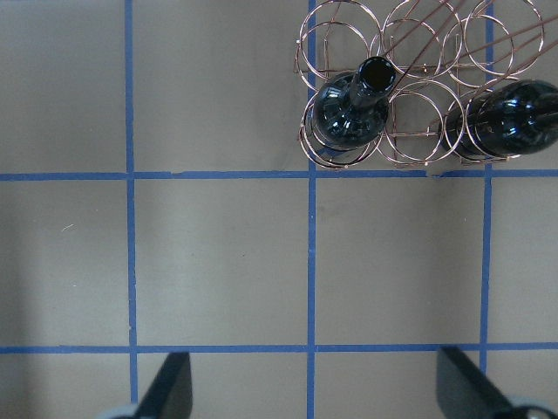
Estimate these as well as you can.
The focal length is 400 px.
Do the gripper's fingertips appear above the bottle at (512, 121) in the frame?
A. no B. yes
A. no
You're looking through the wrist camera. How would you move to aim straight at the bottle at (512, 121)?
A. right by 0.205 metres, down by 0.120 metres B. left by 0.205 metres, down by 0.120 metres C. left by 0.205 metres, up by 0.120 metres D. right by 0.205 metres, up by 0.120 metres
D. right by 0.205 metres, up by 0.120 metres
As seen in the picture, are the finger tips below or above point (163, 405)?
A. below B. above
B. above
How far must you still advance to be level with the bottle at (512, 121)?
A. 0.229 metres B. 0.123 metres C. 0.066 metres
A. 0.229 metres
